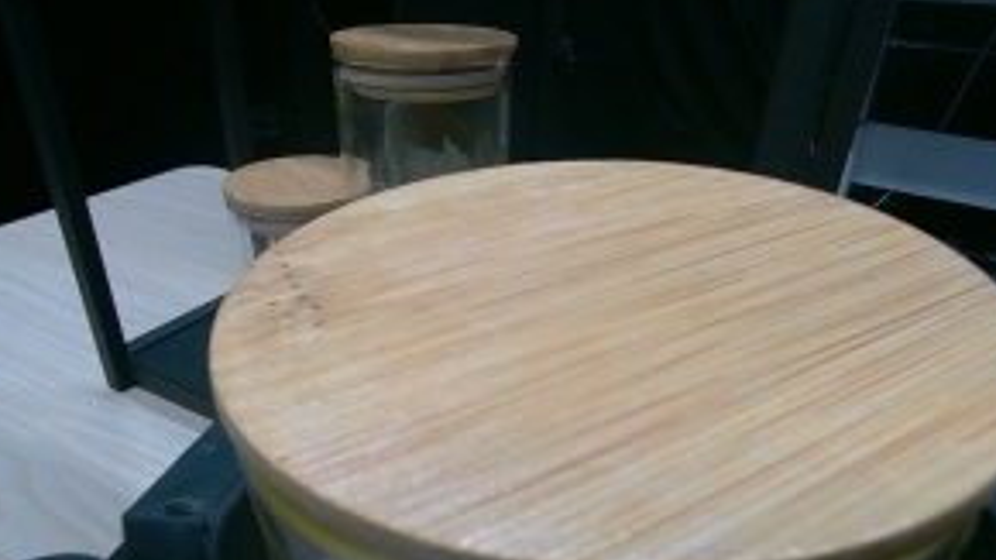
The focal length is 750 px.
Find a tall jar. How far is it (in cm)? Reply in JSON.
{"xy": [420, 77], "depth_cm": 25.0}
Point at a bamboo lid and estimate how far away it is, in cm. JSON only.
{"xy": [283, 187], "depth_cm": 32.3}
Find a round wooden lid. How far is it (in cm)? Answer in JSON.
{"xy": [626, 393], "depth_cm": 6.1}
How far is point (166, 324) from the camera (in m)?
0.396
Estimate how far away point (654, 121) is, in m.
2.218
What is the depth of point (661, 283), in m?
0.076
